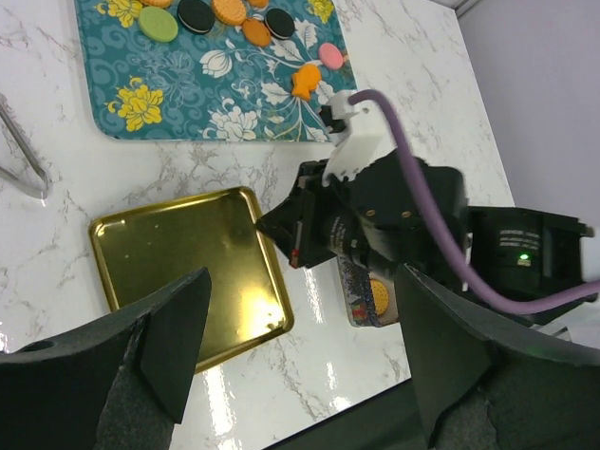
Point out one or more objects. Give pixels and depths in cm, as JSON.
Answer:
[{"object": "tray", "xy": [184, 84], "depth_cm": 44.7}, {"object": "cookies", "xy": [229, 13], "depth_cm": 49.4}, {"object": "lid", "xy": [184, 264], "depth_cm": 39.9}]

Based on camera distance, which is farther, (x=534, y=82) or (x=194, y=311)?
(x=534, y=82)

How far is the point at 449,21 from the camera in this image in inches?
32.68

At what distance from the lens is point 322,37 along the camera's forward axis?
59.2cm

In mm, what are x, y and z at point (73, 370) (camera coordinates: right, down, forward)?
(-38, 24, 62)

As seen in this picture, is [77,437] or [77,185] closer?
[77,437]

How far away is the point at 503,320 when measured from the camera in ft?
0.297

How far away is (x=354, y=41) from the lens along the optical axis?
25.11 inches

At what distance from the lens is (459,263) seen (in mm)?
203

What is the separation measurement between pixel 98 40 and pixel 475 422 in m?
0.483

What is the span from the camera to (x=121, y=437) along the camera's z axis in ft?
0.258

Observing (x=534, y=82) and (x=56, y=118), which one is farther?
(x=534, y=82)

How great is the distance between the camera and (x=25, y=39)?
37.3 centimetres

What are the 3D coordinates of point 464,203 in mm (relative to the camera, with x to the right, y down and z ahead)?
(105, -14, 235)

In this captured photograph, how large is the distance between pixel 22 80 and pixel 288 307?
361 millimetres

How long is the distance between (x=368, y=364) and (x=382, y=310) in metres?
0.073

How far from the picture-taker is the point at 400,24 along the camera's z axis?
723 mm

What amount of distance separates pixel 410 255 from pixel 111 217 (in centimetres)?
29.3
